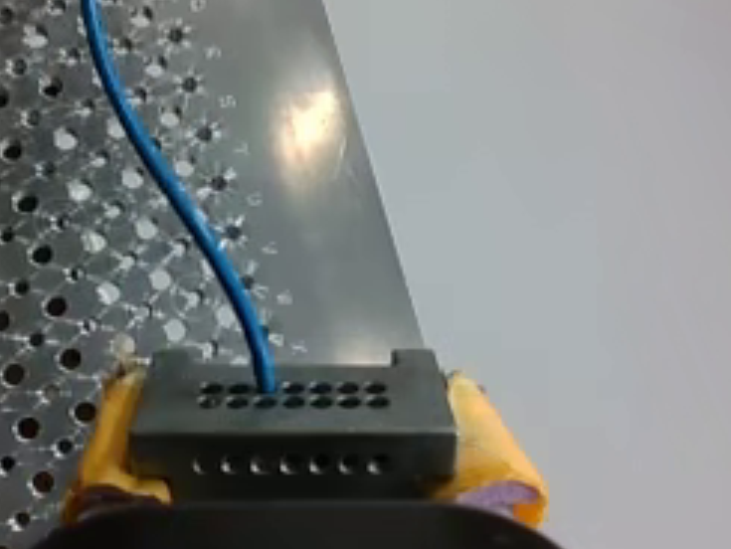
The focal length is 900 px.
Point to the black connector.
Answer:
(293, 425)

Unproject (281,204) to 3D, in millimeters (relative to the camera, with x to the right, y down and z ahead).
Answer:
(-32, -27, 346)

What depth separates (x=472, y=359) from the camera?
0.37 meters

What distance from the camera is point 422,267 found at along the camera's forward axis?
366mm

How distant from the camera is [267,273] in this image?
1.116 feet

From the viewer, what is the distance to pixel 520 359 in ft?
1.23

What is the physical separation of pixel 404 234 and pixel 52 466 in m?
0.16

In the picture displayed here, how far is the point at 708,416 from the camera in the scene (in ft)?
1.32

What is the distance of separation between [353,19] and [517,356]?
0.15 metres

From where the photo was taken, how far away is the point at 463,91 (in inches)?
15.16

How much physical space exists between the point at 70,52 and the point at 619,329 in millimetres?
251

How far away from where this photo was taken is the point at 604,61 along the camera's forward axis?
40.8 centimetres

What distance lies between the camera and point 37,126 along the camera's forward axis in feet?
1.06

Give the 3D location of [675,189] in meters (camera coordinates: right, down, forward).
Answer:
(0.135, -0.037, 0.411)

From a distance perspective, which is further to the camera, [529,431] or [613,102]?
[613,102]

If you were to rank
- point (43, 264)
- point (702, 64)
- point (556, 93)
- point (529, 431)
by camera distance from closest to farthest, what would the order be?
point (43, 264)
point (529, 431)
point (556, 93)
point (702, 64)

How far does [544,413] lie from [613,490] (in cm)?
4.4

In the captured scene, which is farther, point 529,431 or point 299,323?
point 529,431
